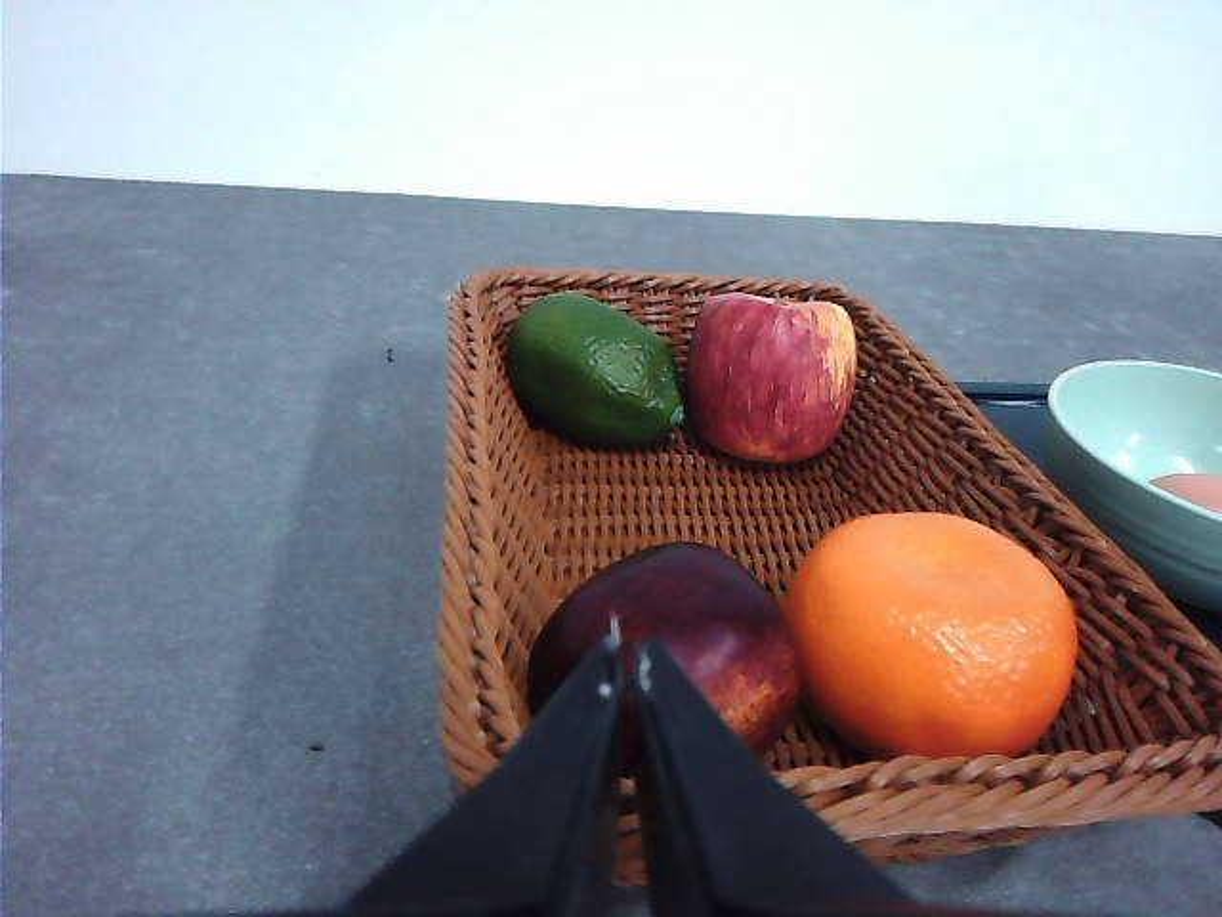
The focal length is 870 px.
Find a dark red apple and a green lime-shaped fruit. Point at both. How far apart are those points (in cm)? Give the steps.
Dark red apple: pixel (770, 362), depth ≈ 33.8 cm
Green lime-shaped fruit: pixel (592, 373), depth ≈ 34.8 cm
Difference across the image ≈ 7.0 cm
Depth difference = 34.8 - 33.8 = 1.0 cm
Total distance = sqrt(difference across the image^2 + depth difference^2) = sqrt(7.0^2 + 1.0^2) = 7.1 cm
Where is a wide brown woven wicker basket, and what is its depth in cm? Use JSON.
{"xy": [541, 511], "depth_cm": 33.0}
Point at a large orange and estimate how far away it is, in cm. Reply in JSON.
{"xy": [936, 631], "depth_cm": 21.6}
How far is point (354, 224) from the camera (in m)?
0.620
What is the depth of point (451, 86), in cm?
64.8
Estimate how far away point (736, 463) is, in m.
0.379
